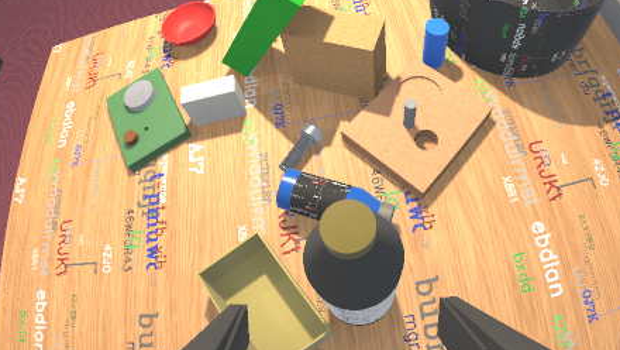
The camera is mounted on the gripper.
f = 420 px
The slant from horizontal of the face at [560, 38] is 86 degrees.
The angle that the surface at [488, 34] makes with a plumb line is 5 degrees.
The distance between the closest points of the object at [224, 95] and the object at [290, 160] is 8.1 cm.
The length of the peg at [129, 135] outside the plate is 1.0 cm.
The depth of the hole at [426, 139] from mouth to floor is 1.6 cm.
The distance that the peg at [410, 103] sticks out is 4.0 cm.
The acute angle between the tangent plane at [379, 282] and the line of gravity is 26 degrees.
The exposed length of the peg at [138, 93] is 1.0 cm.
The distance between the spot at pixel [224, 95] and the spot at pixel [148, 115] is 12.6 cm.
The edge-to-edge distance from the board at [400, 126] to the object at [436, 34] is 1.3 cm.
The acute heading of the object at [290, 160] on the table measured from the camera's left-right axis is 55 degrees.
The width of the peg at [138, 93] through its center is 4.6 cm.
